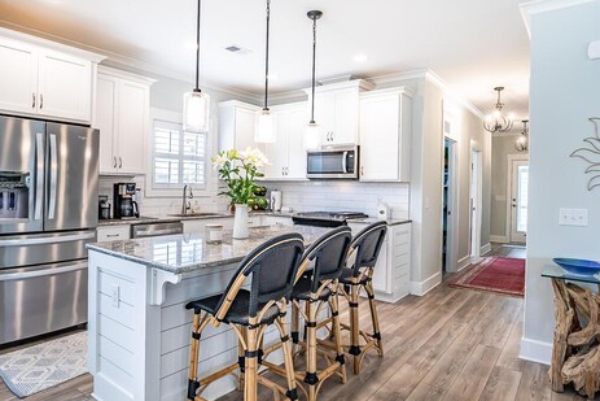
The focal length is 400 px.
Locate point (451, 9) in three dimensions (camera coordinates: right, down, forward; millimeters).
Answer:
(1203, -1529, 3250)

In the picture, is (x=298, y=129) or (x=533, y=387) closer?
(x=533, y=387)

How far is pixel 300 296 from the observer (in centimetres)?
248

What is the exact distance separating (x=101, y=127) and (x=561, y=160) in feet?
13.7

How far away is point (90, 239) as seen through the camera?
3.48 metres

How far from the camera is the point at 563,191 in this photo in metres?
3.19

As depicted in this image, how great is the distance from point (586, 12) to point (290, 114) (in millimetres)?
3387

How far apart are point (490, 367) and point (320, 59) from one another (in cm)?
336

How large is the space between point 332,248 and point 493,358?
1839mm

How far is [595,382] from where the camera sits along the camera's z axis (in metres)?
2.75

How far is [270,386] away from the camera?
234 cm

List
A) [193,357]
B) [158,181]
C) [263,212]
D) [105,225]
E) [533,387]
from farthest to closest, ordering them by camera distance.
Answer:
[263,212] > [158,181] > [105,225] > [533,387] > [193,357]

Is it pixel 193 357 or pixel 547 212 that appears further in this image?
pixel 547 212

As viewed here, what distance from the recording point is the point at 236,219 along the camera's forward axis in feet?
9.27

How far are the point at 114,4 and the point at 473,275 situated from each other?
588 centimetres

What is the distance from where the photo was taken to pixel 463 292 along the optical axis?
5.35 metres

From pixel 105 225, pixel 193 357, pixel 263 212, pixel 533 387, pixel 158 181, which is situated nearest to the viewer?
pixel 193 357

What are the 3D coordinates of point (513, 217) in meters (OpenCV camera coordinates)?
(4.93, 0.37, 9.77)

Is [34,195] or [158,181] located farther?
[158,181]

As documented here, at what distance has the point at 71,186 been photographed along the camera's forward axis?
3.33 m

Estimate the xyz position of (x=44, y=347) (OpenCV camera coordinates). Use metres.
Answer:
(-2.04, 1.17, 3.11)

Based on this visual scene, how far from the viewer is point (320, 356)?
125 inches

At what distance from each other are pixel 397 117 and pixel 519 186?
20.6ft
